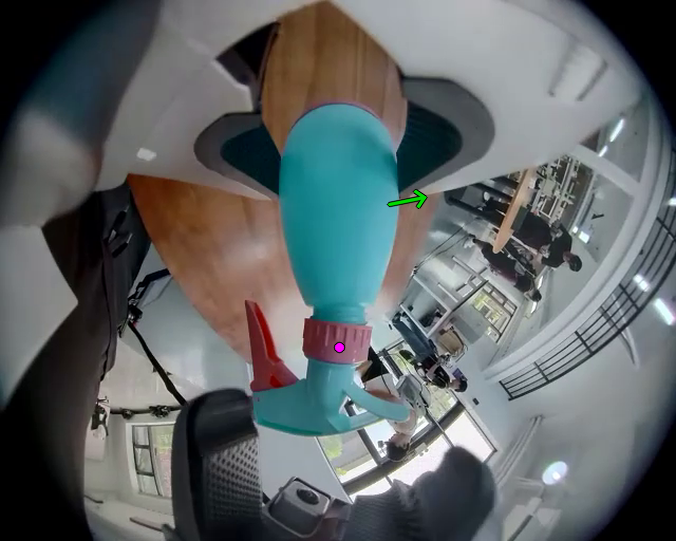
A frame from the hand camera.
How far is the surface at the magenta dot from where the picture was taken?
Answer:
around 8.2 cm
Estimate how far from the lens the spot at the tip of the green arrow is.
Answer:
around 32.7 cm
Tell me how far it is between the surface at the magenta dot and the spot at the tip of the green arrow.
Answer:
around 38.6 cm
